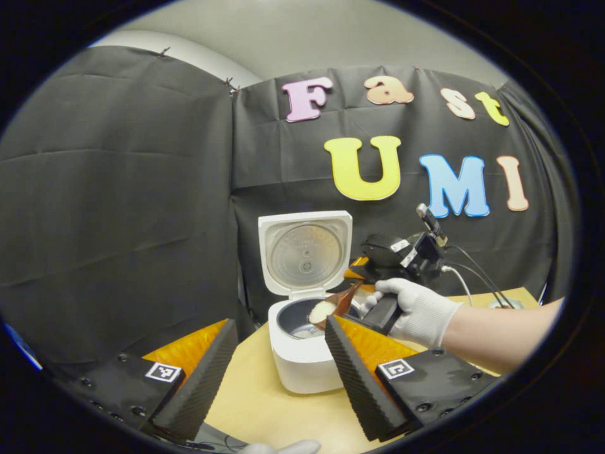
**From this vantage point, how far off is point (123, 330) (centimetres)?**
40.9 centimetres

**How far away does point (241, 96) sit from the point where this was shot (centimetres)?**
103.8 centimetres

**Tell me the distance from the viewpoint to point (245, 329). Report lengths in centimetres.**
104.4 centimetres

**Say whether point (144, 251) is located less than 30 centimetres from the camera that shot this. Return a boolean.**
false

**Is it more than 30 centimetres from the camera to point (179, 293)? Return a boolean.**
true

